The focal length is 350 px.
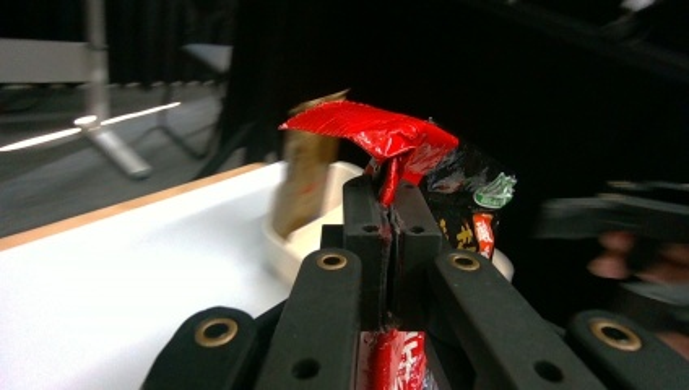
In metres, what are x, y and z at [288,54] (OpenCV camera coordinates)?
(-0.182, -0.468, 1.173)

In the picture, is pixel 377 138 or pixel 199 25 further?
pixel 199 25

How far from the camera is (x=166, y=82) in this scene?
2.179 meters

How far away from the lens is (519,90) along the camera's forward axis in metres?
0.658

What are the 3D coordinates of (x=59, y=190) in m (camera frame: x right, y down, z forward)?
(-1.001, -0.013, 1.231)

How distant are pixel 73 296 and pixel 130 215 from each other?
0.115 meters

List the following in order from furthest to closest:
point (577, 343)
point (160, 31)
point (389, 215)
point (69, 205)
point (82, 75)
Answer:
point (160, 31)
point (82, 75)
point (69, 205)
point (389, 215)
point (577, 343)

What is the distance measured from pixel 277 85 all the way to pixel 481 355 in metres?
1.299

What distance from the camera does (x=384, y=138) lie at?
94mm

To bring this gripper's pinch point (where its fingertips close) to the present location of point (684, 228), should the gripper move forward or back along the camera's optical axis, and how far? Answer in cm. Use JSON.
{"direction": "forward", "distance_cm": 7.6}

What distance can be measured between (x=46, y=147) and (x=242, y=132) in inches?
30.66

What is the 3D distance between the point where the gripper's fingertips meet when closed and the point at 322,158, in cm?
24.8

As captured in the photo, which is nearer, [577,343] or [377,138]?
[577,343]

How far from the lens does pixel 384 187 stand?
0.095 metres

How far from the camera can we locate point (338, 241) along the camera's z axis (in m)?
0.092

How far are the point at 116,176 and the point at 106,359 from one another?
1362 millimetres

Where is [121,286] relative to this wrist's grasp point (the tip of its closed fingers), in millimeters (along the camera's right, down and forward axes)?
(-208, 76, 199)

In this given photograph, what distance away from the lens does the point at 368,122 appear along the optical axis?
0.320 ft

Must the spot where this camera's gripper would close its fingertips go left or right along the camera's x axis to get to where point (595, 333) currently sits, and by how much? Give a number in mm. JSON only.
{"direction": "right", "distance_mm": 29}

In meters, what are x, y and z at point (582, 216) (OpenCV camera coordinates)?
(0.139, 0.013, 0.203)

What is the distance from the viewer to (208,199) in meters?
0.452

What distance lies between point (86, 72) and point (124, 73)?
1.997 feet

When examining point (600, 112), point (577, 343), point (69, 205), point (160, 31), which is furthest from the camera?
point (160, 31)

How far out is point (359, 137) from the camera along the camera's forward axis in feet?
0.308

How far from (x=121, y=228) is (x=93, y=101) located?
4.669 ft

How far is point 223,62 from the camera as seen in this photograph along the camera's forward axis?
153.2 cm

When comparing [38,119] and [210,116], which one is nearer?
[38,119]
